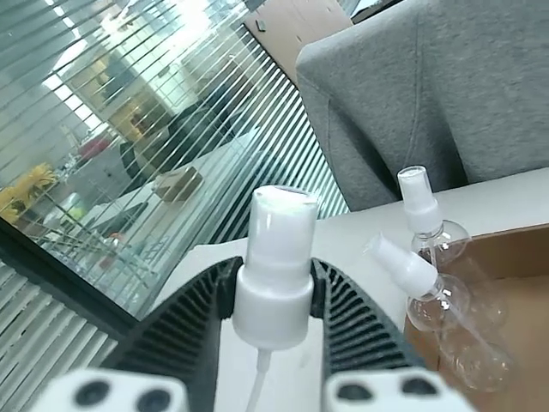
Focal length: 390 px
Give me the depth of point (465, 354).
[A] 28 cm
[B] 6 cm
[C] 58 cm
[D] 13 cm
A

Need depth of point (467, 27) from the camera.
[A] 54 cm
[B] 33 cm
B

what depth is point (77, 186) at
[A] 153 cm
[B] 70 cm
B

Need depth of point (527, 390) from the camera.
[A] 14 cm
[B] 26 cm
B

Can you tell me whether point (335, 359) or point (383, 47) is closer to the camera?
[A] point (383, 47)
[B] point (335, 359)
B

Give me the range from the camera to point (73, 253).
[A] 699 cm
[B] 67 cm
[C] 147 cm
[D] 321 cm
B

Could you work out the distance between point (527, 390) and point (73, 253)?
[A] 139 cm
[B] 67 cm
B

